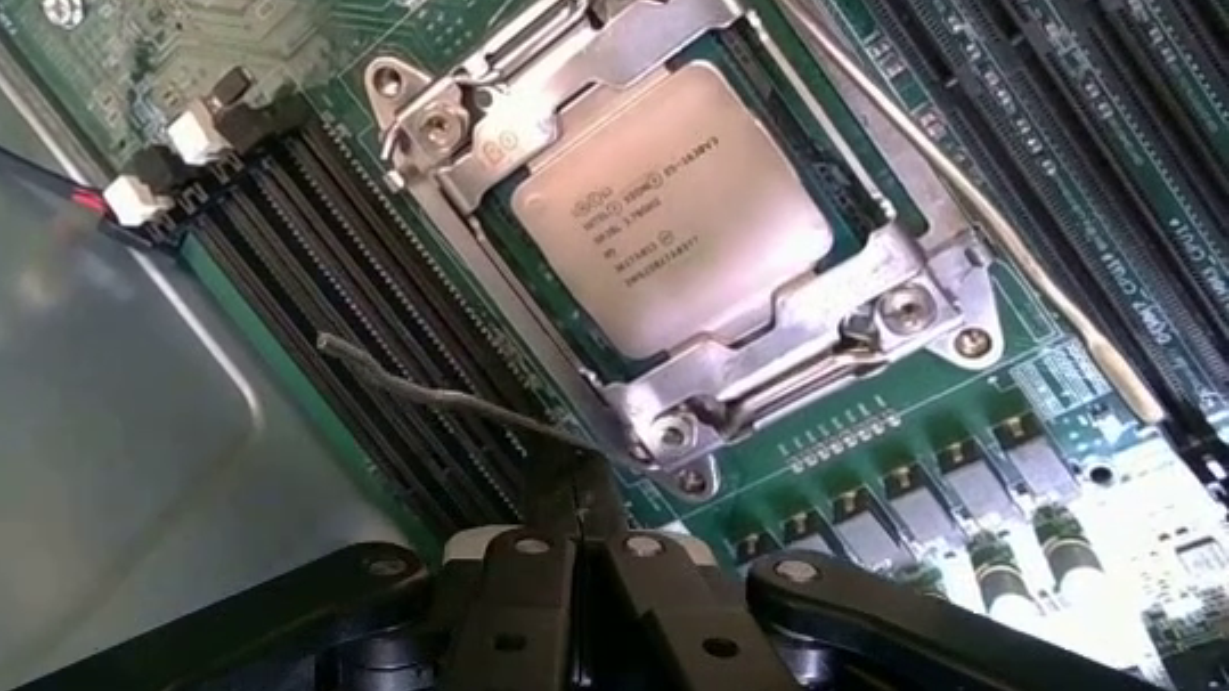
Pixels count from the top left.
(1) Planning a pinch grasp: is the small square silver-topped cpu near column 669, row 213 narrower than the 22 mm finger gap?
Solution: No
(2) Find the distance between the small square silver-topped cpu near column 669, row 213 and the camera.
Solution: Approximately 5.9 in.
